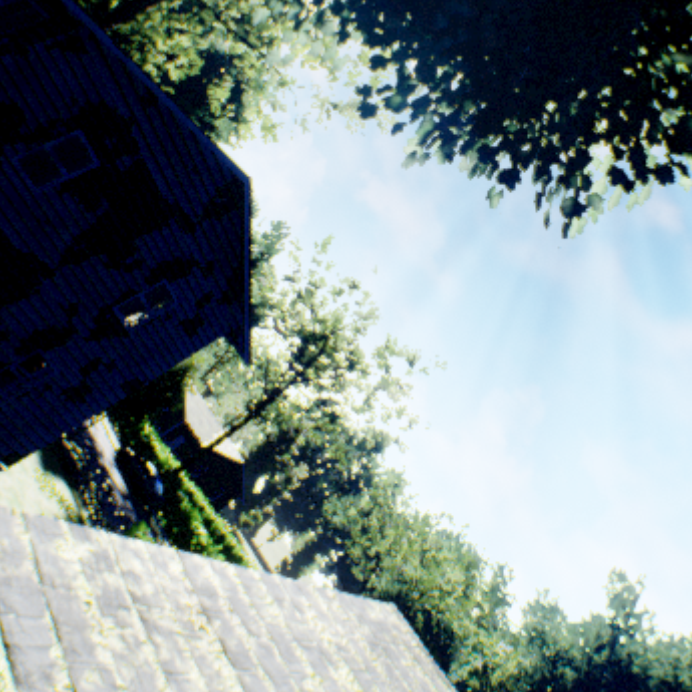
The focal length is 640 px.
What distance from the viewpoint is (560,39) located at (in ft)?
18.0

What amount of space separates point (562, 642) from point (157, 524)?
46.3 metres

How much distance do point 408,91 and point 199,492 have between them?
197 ft

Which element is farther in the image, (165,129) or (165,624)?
(165,129)

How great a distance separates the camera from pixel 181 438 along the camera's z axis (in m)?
71.1

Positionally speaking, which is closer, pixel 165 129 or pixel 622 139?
pixel 622 139

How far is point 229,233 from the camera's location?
19.4 meters

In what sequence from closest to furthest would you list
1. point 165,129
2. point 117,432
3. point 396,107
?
point 396,107
point 165,129
point 117,432

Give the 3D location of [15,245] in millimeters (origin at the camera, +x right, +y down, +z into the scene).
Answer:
(-7761, -2620, 16392)

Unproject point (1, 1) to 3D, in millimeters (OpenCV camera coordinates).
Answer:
(-8778, -8989, 16500)

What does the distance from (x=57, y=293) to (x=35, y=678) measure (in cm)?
1544

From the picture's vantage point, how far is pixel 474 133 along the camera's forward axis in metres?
5.46

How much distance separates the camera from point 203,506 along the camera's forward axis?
62395 millimetres

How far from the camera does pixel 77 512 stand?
98.9ft

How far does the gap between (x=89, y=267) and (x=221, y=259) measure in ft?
11.9

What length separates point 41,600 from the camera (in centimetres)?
421

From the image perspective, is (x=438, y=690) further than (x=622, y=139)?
Yes

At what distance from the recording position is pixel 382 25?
5.37 meters

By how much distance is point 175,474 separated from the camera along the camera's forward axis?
2011 inches

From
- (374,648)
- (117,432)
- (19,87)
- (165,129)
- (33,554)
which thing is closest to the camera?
(33,554)

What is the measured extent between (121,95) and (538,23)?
12.5 meters

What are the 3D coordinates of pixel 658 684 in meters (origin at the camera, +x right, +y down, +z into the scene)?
(29.67, 30.81, 63.09)

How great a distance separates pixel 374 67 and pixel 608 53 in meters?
2.37
